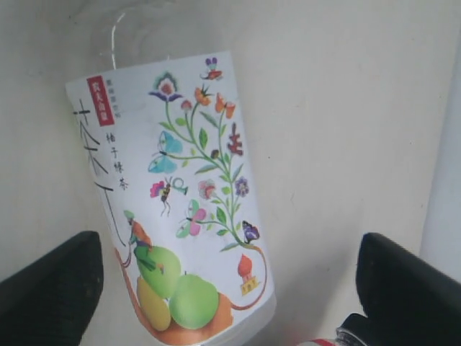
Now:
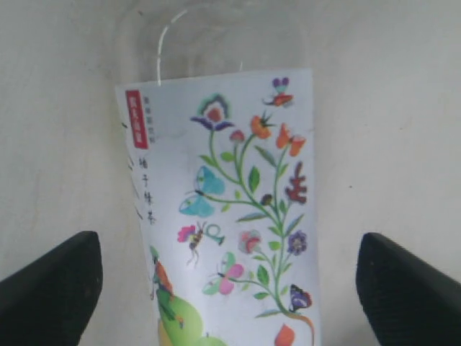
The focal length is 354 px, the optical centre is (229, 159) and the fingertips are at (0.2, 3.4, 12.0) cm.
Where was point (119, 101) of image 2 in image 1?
[73, 96]
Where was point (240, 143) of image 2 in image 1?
[189, 110]
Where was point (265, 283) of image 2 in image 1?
[223, 222]
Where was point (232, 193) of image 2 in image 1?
[188, 151]
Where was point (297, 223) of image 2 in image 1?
[240, 171]
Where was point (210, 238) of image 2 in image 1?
[177, 190]
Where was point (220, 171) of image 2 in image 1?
[177, 133]
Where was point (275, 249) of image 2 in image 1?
[227, 193]
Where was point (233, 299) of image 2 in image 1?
[201, 238]
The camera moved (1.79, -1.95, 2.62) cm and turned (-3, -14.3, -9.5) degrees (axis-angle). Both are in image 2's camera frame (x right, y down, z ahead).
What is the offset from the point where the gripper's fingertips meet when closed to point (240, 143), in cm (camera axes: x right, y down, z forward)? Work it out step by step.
In image 1: (189, 110)
Lens distortion: small
Without the rotation = (189, 110) rotated by (3, 14.3, 9.5) degrees = (288, 92)
Parallax in y = 92 − 143 = -51 px
Pixels from centre = 92 − 159 = -67 px
Depth = (focal length × move down − pixels from centre × move ahead) ÷ parallax = (354 × (-1.95) − (-67) × 2.62) ÷ (-51) = (-690.3 − (-175.54)) ÷ (-51) = -514.76 ÷ (-51) = 10.1 cm
Right of the camera = (x − centre x) × depth ÷ focal length = (240 − 229) × 10.1 ÷ 354 = 0.3 cm
Down from the camera = (y − centre y) × depth ÷ focal length = (143 − 159) × 10.1 ÷ 354 = -0.5 cm
From the fingertips = (right, down, depth) − fingertips = (0.3, -0.5, 10.1) − (0.2, 3.4, 12.0) = (0.1, -3.9, -1.9) cm
Would closing now pinch that exact spot? no
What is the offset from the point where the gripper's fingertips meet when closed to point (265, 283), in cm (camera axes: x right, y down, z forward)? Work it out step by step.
In image 1: (223, 222)
Lens distortion: small
Without the rotation = (223, 222) rotated by (3, 14.3, 9.5) degrees = (303, 210)
Parallax in y = 210 − 283 = -73 px
Pixels from centre = 210 − 159 = 51 px
Depth = (focal length × move down − pixels from centre × move ahead) ÷ parallax = (354 × (-1.95) − 51 × 2.62) ÷ (-73) = (-690.3 − 133.62) ÷ (-73) = -823.92 ÷ (-73) = 11.3 cm
Right of the camera = (x − centre x) × depth ÷ focal length = (265 − 229) × 11.3 ÷ 354 = 1.1 cm
Down from the camera = (y − centre y) × depth ÷ focal length = (283 − 159) × 11.3 ÷ 354 = 4.0 cm
From the fingertips = (right, down, depth) − fingertips = (1.1, 4.0, 11.3) − (0.2, 3.4, 12.0) = (0.9, 0.6, -0.7) cm
Would closing now pinch that exact spot? yes
